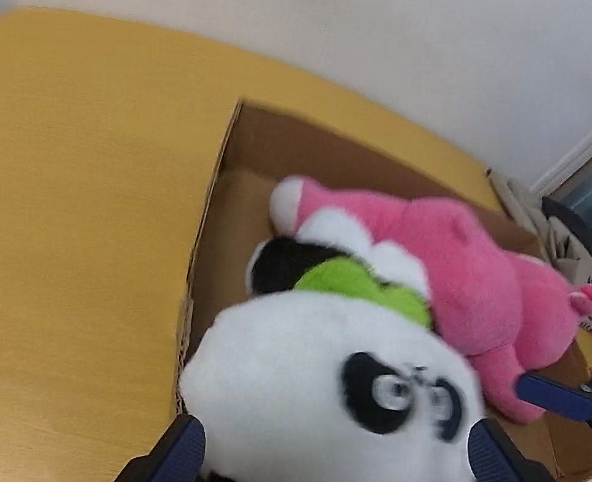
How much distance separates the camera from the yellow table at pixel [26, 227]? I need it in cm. around 25.6 centimeters
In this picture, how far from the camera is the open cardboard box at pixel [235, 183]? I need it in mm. around 374 millimeters
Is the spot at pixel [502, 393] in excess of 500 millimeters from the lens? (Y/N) N
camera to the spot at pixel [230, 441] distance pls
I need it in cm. around 12.7 centimeters
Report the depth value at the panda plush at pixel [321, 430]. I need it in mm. around 127 millimeters
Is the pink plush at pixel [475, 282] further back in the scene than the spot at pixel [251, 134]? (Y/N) N
